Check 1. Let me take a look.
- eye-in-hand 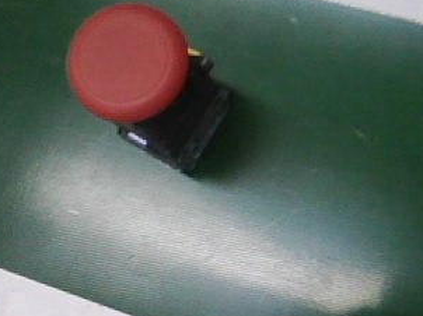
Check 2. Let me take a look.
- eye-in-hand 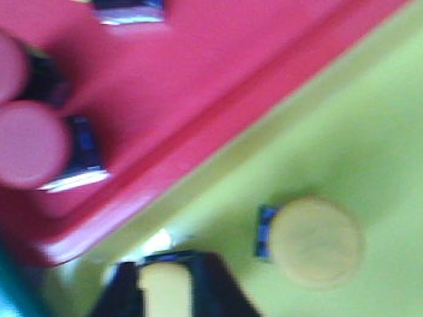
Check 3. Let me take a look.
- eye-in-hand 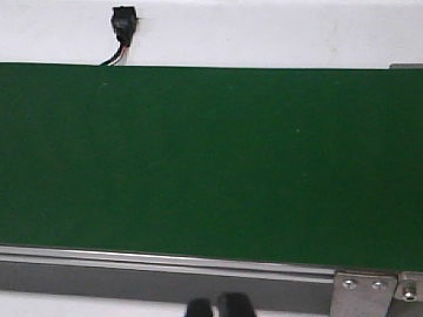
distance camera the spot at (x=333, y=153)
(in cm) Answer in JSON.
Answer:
{"estimate_cm": 35.5}
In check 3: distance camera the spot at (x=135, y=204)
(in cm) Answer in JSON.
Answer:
{"estimate_cm": 34.9}
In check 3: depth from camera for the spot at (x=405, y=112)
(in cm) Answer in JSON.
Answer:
{"estimate_cm": 36.7}
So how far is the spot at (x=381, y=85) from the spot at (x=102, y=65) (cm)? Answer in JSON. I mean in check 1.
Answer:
{"estimate_cm": 12.8}
